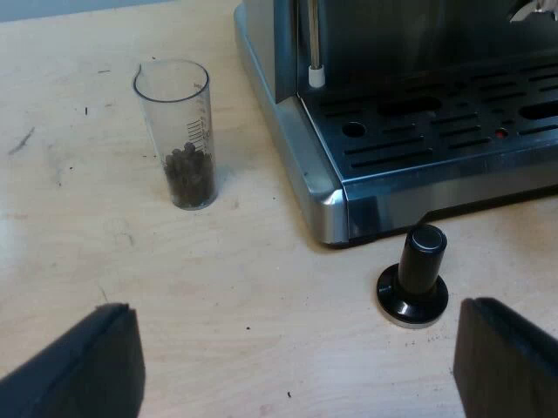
<question>In the actual world, the black knob near x=415, y=274 is how far from the espresso machine near x=418, y=122 in cm?</question>
<answer>The distance is about 14.4 centimeters.</answer>
<question>distance camera the black knob near x=415, y=274
[cm]</question>
<answer>Somewhere near 33.9 centimeters.</answer>
<question>I want to know how far the spot at pixel x=171, y=336 is from the spot at pixel x=347, y=172. [cm]</question>
<answer>Best guess: 16.9 centimeters.</answer>
<question>Tell which is farther away: the espresso machine near x=418, y=122 or the spot at pixel x=459, y=405.</question>
<answer>It's the espresso machine near x=418, y=122.</answer>
<question>Camera-to-spot at pixel x=280, y=305 range in cm?</question>
<answer>That's 37.6 centimeters.</answer>
<question>Tell me how far into the scene the spot at pixel x=171, y=336 sits, measured from the camera. [cm]</question>
<answer>36.0 centimeters.</answer>
<question>How far from the camera would you say the spot at pixel x=396, y=151 is in cm?</question>
<answer>Depth: 40.1 centimeters.</answer>
<question>Which is nearer to us in this shot, the spot at pixel x=347, y=172 or the spot at pixel x=74, y=191?</question>
<answer>The spot at pixel x=347, y=172 is the nearer one.</answer>
